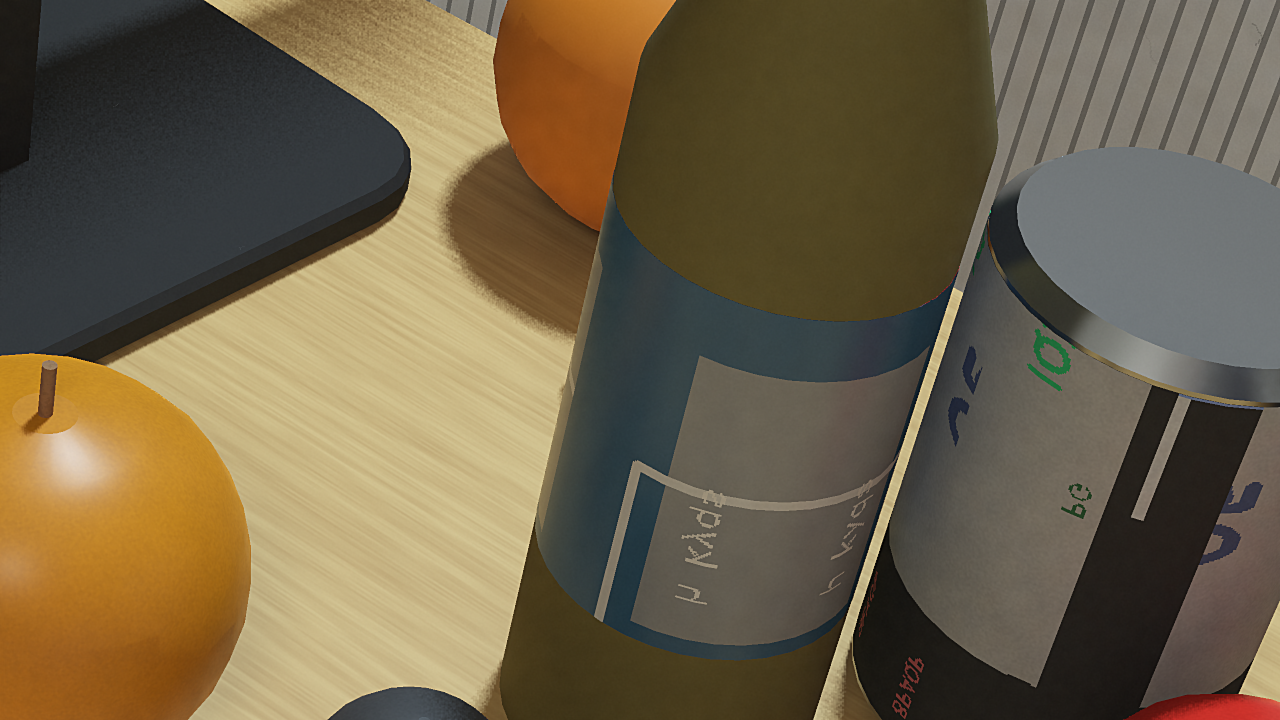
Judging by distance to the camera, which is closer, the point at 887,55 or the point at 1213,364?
the point at 887,55

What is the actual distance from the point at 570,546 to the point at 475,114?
220mm

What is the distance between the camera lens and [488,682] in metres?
0.543

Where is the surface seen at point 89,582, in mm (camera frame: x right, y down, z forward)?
(-88, 36, 460)

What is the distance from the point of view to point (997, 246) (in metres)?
0.500

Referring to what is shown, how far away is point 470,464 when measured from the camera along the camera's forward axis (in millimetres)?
594

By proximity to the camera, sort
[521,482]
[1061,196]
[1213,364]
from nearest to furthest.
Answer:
[1213,364], [1061,196], [521,482]

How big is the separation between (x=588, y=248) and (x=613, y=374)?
187 mm

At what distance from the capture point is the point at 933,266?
1.513 feet

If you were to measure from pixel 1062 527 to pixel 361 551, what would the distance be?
14.5 centimetres

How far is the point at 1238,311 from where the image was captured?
1.616ft

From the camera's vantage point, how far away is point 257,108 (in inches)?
26.21

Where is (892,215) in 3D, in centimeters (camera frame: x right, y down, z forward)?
(3.9, -2.3, 44.7)

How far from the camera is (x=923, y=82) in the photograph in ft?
1.446

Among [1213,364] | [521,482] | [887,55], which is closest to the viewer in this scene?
[887,55]

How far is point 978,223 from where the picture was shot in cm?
98.4

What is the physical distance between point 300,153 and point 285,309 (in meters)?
0.048

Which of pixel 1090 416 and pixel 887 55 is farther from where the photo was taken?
pixel 1090 416

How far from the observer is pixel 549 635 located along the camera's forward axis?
515mm

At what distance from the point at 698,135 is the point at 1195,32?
49.3cm

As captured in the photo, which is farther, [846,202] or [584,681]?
[584,681]

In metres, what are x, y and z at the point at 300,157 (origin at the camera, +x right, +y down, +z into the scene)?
(-0.077, -0.046, 0.653)

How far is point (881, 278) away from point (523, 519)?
150 millimetres
